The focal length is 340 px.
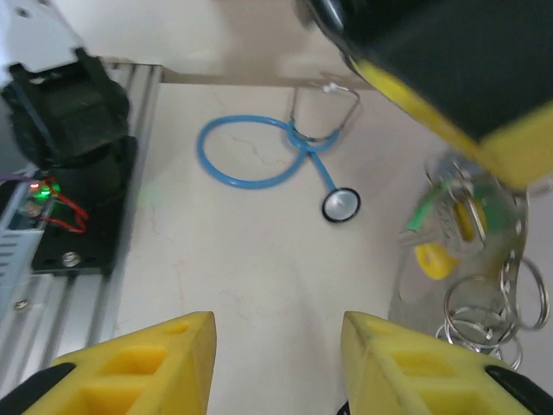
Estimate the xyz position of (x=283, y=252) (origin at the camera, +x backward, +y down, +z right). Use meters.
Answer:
(-0.351, 0.047, 0.009)

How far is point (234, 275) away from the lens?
1.072 feet

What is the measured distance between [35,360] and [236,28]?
52.0cm

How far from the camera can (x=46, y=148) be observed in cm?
26.8

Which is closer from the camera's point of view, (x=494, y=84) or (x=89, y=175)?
(x=494, y=84)

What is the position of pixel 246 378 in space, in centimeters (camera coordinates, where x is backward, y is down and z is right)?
(-26.6, 13.4, -2.2)

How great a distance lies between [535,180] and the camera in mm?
97

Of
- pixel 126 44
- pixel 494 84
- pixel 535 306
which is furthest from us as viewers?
pixel 126 44

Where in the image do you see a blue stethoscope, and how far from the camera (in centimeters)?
[341,205], 38.6 centimeters

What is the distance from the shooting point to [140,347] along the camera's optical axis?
0.234 feet

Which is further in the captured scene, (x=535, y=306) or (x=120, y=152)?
(x=120, y=152)

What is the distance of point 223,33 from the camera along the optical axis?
0.557 m

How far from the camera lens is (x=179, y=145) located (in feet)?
1.467

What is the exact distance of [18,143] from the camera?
0.915ft

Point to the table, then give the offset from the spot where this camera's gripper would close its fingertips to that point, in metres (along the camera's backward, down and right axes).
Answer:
(225, 259), offset (-0.243, 0.018, -0.051)

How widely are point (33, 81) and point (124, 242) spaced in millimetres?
160

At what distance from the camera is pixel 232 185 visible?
40.7cm

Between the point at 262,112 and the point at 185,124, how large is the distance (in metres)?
0.119

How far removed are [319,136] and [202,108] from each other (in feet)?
0.591
